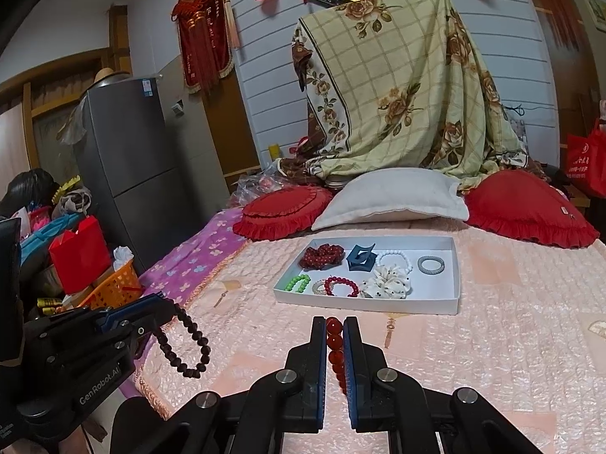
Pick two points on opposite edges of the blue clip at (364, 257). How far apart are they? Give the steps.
True span: about 6.5 cm
Edges: (346, 259), (376, 257)
Span in the image = sqrt((376 - 346)^2 + (259 - 257)^2) = 30 px
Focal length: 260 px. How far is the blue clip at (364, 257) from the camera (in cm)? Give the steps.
Distance = focal length * true span / span in the image = 260 * 6.5 / 30 = 56.3 cm
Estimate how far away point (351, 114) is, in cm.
110.9
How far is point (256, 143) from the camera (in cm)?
146.4
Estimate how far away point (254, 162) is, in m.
1.527
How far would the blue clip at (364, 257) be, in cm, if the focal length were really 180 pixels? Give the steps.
Distance = focal length * true span / span in the image = 180 * 6.5 / 30 = 39.0 cm
